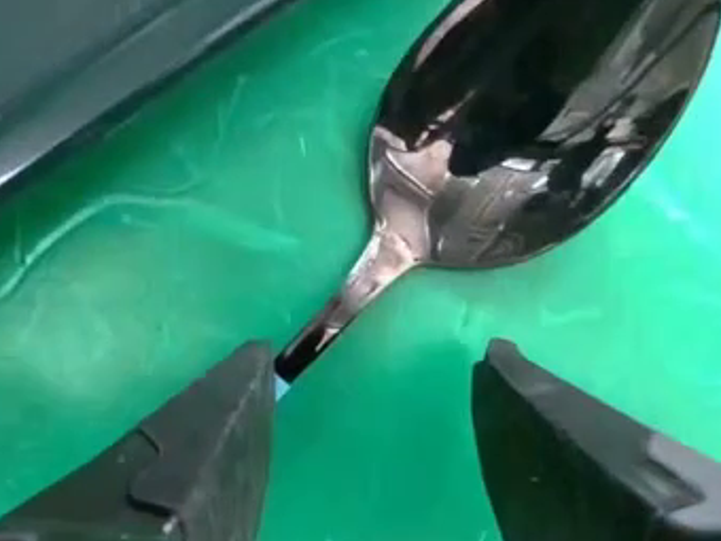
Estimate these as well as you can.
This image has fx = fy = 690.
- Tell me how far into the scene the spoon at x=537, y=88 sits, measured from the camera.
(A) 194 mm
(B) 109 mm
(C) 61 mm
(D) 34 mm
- (B)
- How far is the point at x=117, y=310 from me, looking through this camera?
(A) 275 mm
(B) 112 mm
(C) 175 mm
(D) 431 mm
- (B)
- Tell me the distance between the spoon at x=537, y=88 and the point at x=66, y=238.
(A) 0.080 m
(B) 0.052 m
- (A)
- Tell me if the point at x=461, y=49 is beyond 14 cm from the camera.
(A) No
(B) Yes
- (A)
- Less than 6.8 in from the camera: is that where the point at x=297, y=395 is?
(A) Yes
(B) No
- (A)
